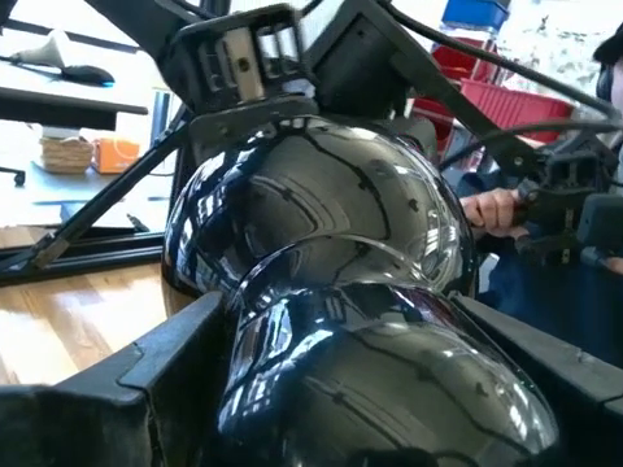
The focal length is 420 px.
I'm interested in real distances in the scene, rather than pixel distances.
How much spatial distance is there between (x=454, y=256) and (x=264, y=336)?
66 mm

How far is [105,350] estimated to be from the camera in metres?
0.477

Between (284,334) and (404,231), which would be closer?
(284,334)

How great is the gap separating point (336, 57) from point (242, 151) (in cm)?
12.8

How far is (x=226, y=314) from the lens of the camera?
0.093 m

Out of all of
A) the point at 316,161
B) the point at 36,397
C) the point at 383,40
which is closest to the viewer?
the point at 36,397

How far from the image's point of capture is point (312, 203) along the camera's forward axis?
0.112 meters

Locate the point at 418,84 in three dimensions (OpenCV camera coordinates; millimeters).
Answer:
(59, -82, 235)

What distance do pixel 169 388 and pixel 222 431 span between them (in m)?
0.011

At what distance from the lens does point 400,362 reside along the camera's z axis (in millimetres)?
61

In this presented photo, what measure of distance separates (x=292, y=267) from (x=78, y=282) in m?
0.584

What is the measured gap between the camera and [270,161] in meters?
0.116

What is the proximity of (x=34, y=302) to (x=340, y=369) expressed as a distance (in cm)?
58.2

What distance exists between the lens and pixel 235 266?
0.373ft

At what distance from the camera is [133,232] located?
70.0cm

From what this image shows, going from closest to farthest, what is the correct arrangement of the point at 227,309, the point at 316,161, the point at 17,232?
the point at 227,309, the point at 316,161, the point at 17,232

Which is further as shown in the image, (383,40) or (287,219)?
(383,40)

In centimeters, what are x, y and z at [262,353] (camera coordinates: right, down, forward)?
(-0.8, 2.1, 7.2)

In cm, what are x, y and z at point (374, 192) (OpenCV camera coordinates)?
(1.7, -1.1, 11.4)

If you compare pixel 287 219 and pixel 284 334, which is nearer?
pixel 284 334

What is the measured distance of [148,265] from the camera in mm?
674

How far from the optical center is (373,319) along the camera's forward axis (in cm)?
7.0

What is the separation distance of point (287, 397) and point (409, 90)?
215 mm
